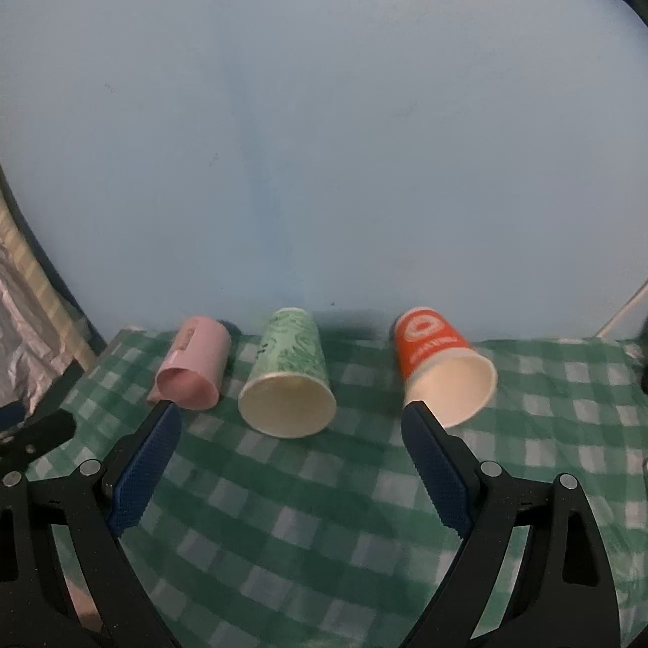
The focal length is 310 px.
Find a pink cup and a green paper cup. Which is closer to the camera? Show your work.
Pink cup: at (198, 363), depth ~ 32.2 cm
Green paper cup: at (269, 404), depth ~ 27.0 cm
Compare the depths: 27.0 < 32.2
Closer: green paper cup
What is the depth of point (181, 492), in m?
0.26
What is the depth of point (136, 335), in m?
0.51
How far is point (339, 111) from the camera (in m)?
0.23
